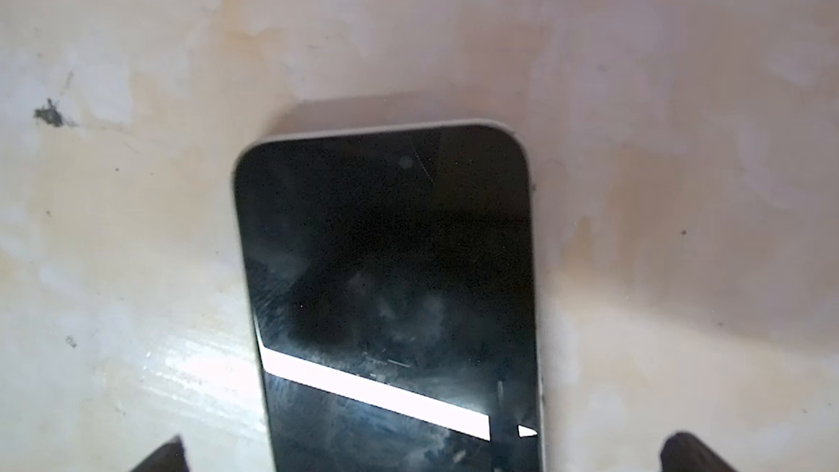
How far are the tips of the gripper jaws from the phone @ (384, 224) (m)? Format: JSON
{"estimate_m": 0.049}
